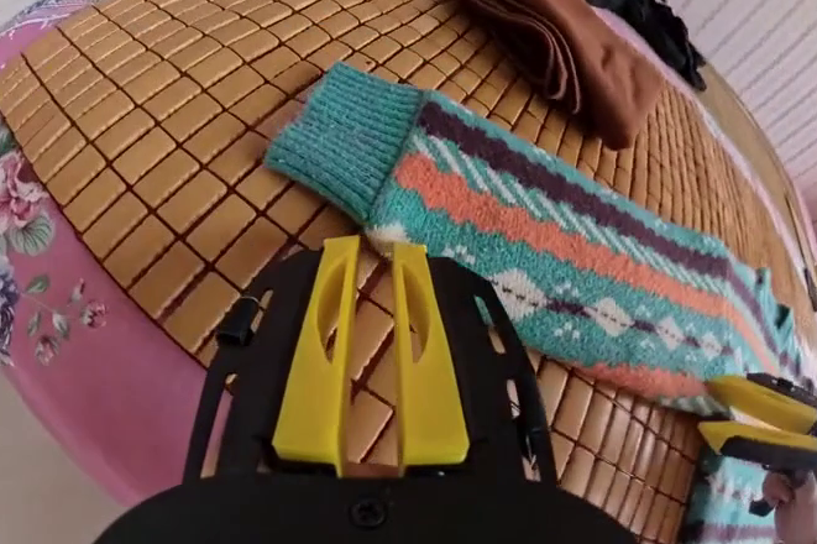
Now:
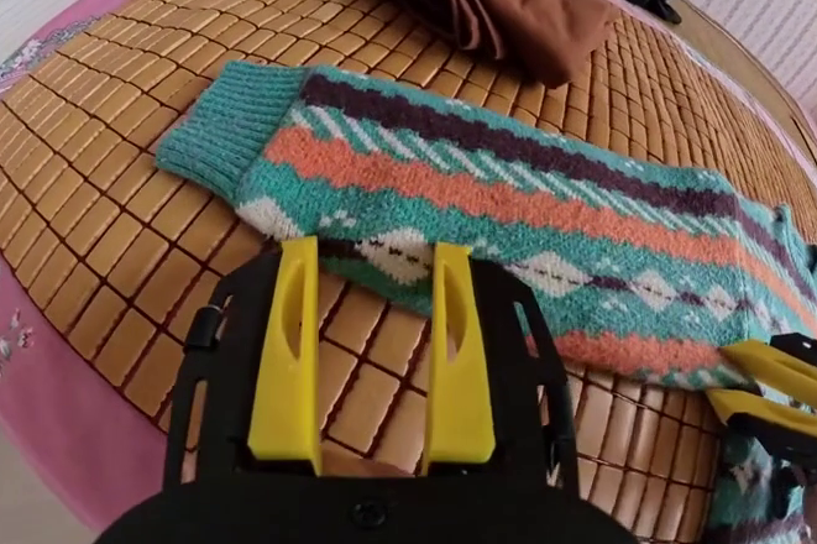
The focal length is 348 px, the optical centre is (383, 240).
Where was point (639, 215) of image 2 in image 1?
[663, 270]
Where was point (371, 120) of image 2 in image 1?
[481, 160]
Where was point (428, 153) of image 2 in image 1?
[525, 200]
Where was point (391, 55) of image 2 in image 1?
[482, 84]
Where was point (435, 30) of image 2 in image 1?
[520, 68]
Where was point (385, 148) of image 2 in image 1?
[493, 190]
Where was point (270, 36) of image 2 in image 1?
[374, 36]
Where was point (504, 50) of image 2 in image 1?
[582, 105]
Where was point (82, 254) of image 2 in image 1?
[180, 231]
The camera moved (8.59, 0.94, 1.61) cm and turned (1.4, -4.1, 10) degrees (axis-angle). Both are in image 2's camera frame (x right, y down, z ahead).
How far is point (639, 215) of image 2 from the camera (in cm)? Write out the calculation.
In image 1: (663, 270)
Lens distortion: too large to triangulate
Depth by eye ≈ 22.2 cm
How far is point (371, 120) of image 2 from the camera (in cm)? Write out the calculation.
In image 1: (481, 160)
Lens distortion: small
Corrected for the turn = (481, 160) rotated by (-1.4, 4.1, -10) degrees = (493, 149)
Shift in x = 493 - 371 = 122 px
Pixels from centre = 493 - 383 = 110 px
Depth = (focal length · move right - pixels from centre · move ahead) / shift = (348 · 8.59 - 110 · 1.61) / 122 = (2989.32 - 177.1) / 122 = 2812.22 / 122 = 23.1 cm
